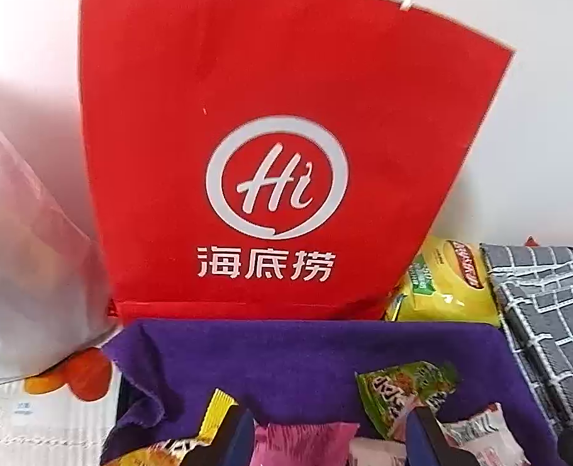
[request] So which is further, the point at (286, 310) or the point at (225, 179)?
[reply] The point at (286, 310).
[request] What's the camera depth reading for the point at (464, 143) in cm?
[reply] 21.7 centimeters.
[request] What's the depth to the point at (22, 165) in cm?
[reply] 23.1 centimeters.
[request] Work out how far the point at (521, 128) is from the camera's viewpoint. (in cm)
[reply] 37.1 centimeters.
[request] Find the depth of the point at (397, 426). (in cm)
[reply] 24.6 centimeters.
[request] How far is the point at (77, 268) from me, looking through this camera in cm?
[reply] 26.7 centimeters.
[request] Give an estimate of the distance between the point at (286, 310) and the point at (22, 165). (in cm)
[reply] 23.3 centimeters.
